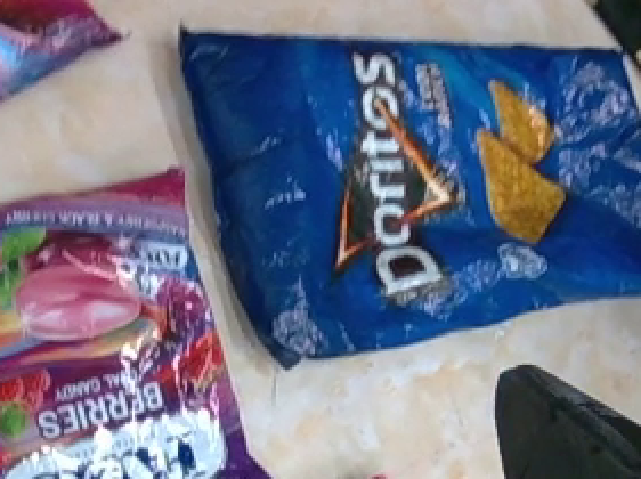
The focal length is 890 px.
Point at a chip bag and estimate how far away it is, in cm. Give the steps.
Position in the image: (416, 192)
Opposite edges: (429, 44), (476, 325)
Size in the image = √((476 − 429)² + (325 − 44)²) = 285 px
Real size ≈ 15.9 cm
Depth = focal length × real size ÷ size in the image = 890 × 15.9 ÷ 285 = 49.7 cm
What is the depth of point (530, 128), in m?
0.521
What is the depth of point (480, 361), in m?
0.482
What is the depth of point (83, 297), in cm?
37.3
